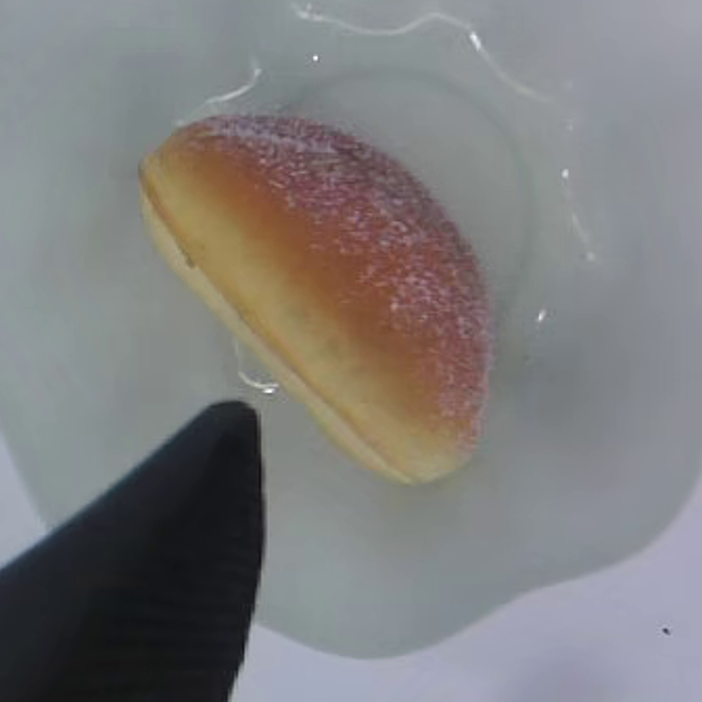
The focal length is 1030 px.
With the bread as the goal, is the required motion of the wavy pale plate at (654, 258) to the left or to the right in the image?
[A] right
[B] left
[B] left

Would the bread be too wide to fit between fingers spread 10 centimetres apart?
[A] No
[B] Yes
[A] No

